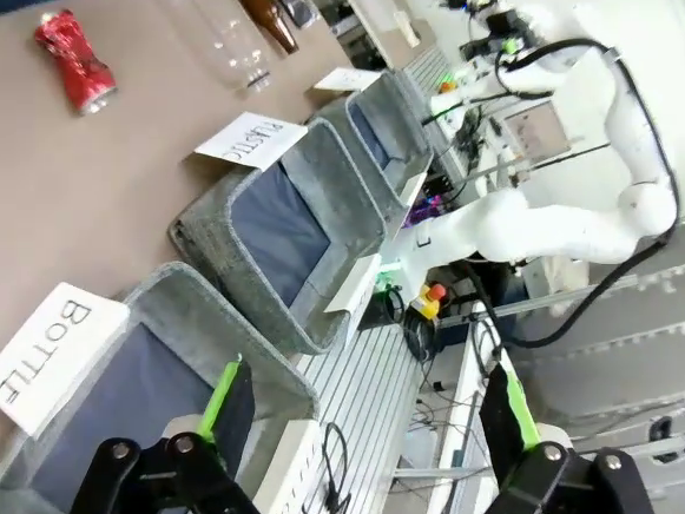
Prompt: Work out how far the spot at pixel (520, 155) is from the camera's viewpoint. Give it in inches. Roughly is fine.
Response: It's 106 in away.

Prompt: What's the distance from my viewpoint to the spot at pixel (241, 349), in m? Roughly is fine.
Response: Roughly 0.43 m.

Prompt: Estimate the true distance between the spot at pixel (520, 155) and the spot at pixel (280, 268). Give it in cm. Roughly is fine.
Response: Close to 257 cm.

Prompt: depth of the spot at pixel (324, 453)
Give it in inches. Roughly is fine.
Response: The spot at pixel (324, 453) sits about 30 in away.

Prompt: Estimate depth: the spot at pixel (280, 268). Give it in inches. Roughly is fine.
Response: Its depth is about 24 in.

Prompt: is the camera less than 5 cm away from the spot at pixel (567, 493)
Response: No

